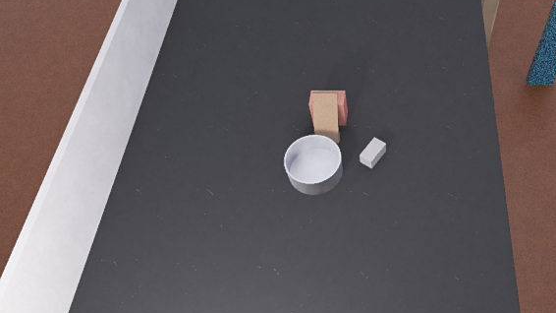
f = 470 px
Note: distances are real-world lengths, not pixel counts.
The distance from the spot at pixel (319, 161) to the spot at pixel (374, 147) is 5.3 inches.
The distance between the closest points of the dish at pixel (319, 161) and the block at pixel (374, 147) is 1.7 inches.
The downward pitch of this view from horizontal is 55°.
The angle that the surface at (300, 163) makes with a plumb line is 89°.
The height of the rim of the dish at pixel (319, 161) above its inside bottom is 2.0 inches.
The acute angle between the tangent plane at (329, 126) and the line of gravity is 30°.
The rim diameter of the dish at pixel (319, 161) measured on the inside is 4.9 inches.
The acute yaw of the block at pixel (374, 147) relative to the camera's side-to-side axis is 49°.
